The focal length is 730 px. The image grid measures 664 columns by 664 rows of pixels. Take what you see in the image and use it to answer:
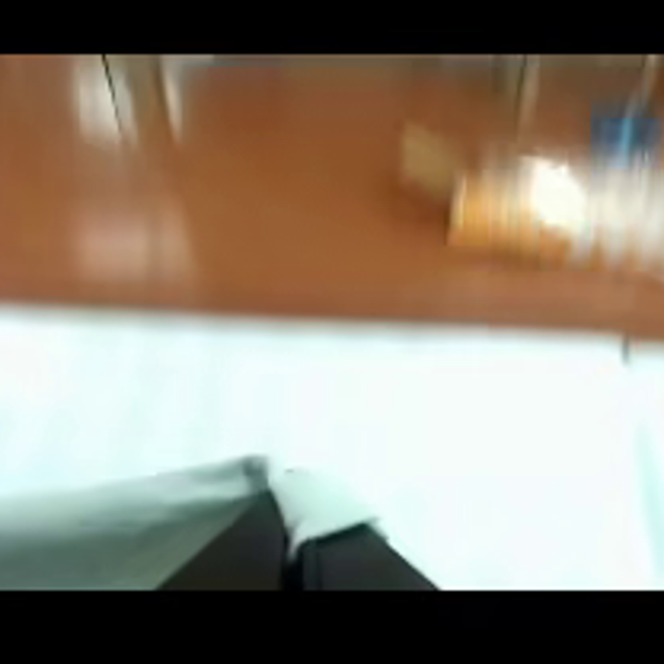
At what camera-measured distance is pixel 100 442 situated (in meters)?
0.764

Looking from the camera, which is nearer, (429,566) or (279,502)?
(279,502)

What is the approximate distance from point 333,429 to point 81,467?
0.267m

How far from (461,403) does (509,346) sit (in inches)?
3.86

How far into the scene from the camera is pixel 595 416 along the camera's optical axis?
78.1cm

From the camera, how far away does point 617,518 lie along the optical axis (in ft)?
2.323

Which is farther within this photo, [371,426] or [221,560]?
[371,426]

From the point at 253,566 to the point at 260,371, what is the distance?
0.691 metres

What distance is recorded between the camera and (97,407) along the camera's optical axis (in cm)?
79.4

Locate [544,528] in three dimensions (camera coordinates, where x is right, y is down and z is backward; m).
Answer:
(0.201, 0.187, -0.702)

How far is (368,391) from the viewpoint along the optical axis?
0.809 metres

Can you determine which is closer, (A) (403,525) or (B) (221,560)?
(B) (221,560)

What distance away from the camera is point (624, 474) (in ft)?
2.425

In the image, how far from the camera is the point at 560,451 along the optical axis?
75.5 cm

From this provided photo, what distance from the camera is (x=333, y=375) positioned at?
823 millimetres

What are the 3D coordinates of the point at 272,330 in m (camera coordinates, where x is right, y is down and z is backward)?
(-0.070, -0.002, -0.862)

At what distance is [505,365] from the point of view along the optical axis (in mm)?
826

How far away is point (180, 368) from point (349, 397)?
197 mm

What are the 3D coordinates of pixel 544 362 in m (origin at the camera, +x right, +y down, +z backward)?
(0.235, 0.034, -0.826)

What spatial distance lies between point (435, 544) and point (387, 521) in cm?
4.9

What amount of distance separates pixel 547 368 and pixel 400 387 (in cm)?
16.3
